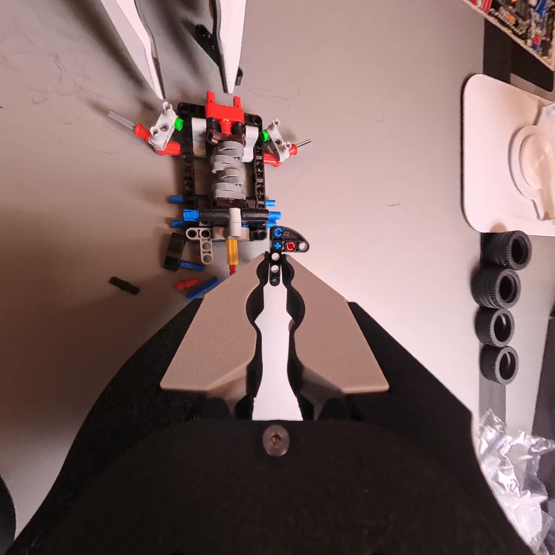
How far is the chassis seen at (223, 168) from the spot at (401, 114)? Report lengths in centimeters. The spot at (401, 114) lies at a distance from the chassis seen at (223, 168) of about 19.4 centimeters.
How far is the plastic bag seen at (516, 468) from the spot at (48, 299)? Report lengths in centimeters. The spot at (48, 299) lies at a distance from the plastic bag seen at (516, 468) of about 47.8 centimeters.
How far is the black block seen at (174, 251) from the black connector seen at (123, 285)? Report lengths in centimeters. The black connector seen at (123, 285) lies at a distance from the black block seen at (174, 251) of about 3.7 centimeters.
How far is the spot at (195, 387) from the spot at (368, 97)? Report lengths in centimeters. The spot at (368, 97) lies at a distance from the spot at (195, 387) of about 26.3 centimeters.
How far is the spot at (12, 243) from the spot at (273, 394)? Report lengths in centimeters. The spot at (273, 394) lies at a distance from the spot at (12, 243) of about 19.2 centimeters.
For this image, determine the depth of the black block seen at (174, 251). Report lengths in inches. The distance between the lens and the black block seen at (174, 251) is 5.9 inches.
